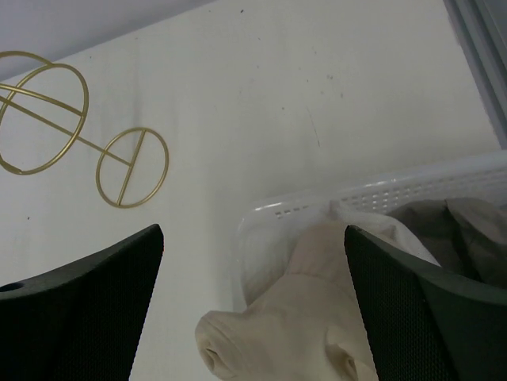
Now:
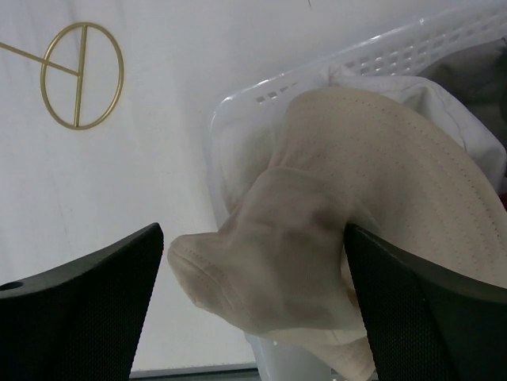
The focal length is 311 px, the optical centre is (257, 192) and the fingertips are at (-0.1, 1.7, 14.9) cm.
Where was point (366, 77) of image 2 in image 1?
[355, 210]
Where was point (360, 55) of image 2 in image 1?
[352, 195]
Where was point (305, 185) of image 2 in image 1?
[317, 288]
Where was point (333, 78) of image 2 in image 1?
[332, 207]
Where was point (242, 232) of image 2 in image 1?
[264, 316]
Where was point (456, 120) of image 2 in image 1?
[414, 251]
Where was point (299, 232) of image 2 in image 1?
[311, 323]
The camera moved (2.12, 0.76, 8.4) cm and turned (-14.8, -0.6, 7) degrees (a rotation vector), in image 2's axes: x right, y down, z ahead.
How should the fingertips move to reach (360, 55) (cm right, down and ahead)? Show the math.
Match in image 1: (352, 195)
Lens distortion: small
With the camera's turn undone = (352, 195) rotated by (14.8, 0.6, -7) degrees = (354, 101)
Parallax in y = 101 − 55 = 46 px
Pixels from centre = 101 − 192 = -91 px
Depth = (focal length × move down − pixels from centre × move ahead) / parallax = (311 × 0.76 − (-91) × 8.4) / 46 = (236.36 − (-764.4)) / 46 = 1000.76 / 46 = 21.8 cm
Right of the camera = (x − centre x) × depth / focal length = (360 − 257) × 21.8 / 311 = 7.2 cm
Down from the camera = (y − centre y) × depth / focal length = (55 − 192) × 21.8 / 311 = -9.6 cm
From the fingertips = (right, down, depth) − fingertips = (7.2, -9.6, 21.8) − (-0.1, 1.7, 14.9) = (7.3, -11.3, 6.9) cm
Would the fingertips close on that exact spot? no
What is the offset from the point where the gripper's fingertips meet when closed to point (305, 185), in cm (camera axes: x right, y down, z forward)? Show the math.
Match in image 1: (317, 288)
Lens distortion: too large to triangulate
Depth by eye ≈ 14.4 cm
Right of the camera = (x − centre x) × depth / focal length = (305 − 257) × 14.4 / 311 = 2.2 cm
Down from the camera = (y − centre y) × depth / focal length = (185 − 192) × 14.4 / 311 = -0.3 cm
From the fingertips = (right, down, depth) − fingertips = (2.2, -0.3, 14.4) − (-0.1, 1.7, 14.9) = (2.3, -2.0, -0.5) cm
Would the fingertips close on that exact spot? maybe
